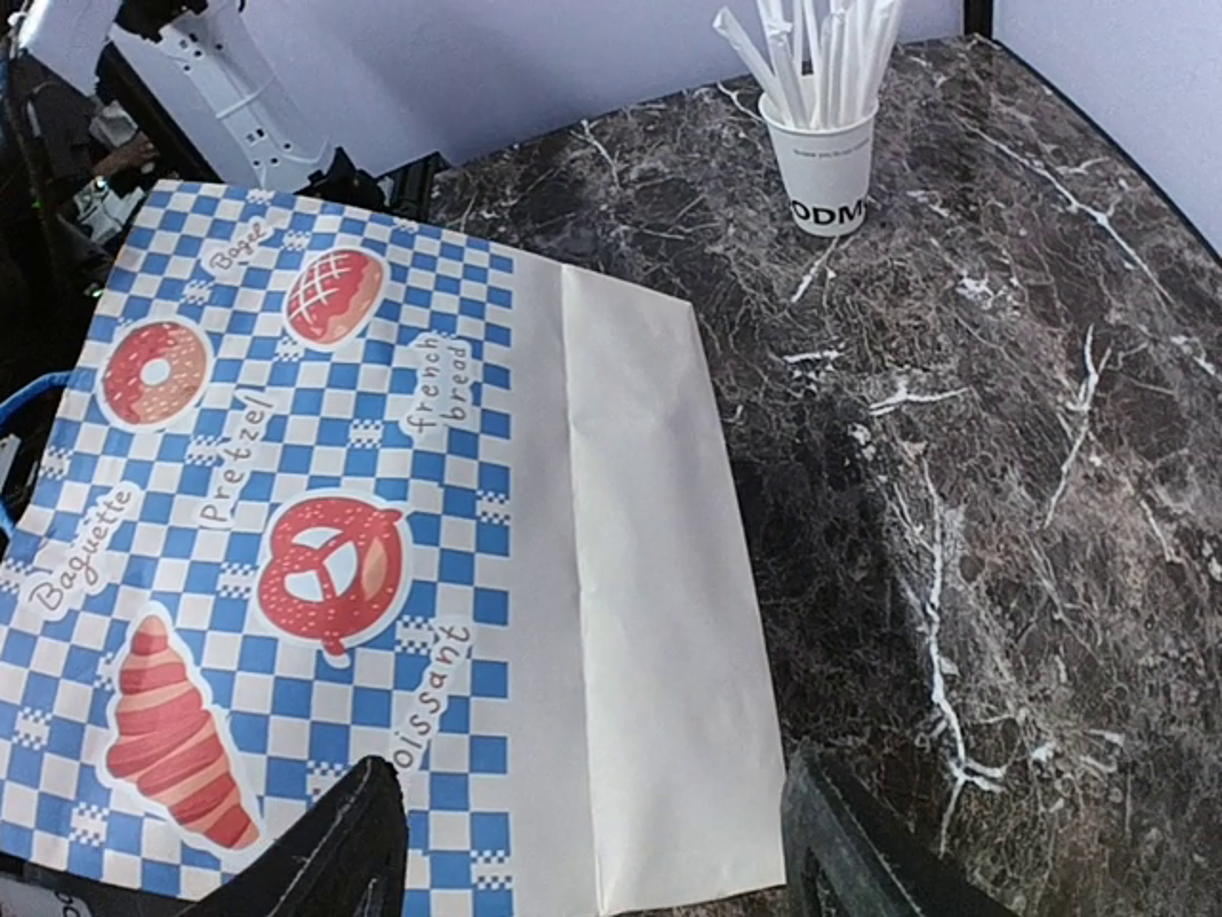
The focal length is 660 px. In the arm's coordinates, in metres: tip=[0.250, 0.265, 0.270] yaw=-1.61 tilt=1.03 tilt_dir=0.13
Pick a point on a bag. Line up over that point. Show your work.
Bag: pixel (384, 491)
Going straight down, the gripper lands at: (693, 804)
Offset right in the picture ≈ -0.083 m
Offset up in the picture ≈ 0.092 m
Picture right, in the arm's axes = (cos(yaw), sin(yaw)) = (cos(-1.61), sin(-1.61)) = (-0.039, -0.999)
Picture up, in the arm's axes = (-sin(yaw), cos(yaw)) = (0.999, -0.039)
Move = offset right × picture right + offset up × picture up = -0.083 × (-0.039, -0.999) + 0.092 × (0.999, -0.039) = (0.095, 0.079) m
New position = tip + move = (0.250, 0.265) + (0.095, 0.079) = (0.345, 0.344) m
Distance to move = √(0.095² + 0.079²) = 0.124 m
Already lined up (within 0.02 m)? 0.124 ≥ 0.02, so no
